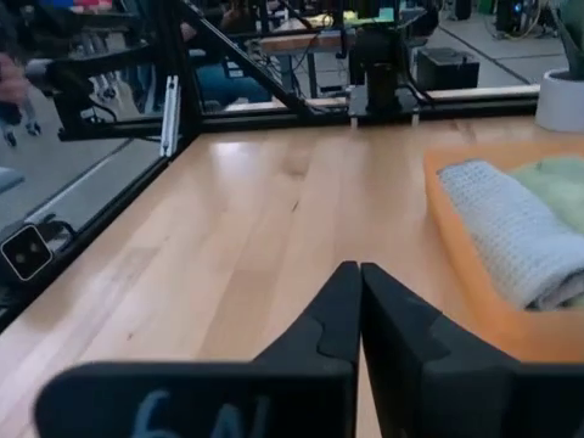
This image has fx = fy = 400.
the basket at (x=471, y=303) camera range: 29.3 centimetres
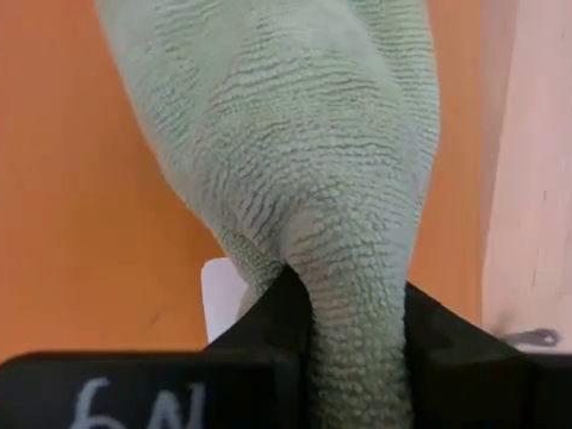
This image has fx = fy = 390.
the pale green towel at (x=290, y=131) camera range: 8.7 centimetres
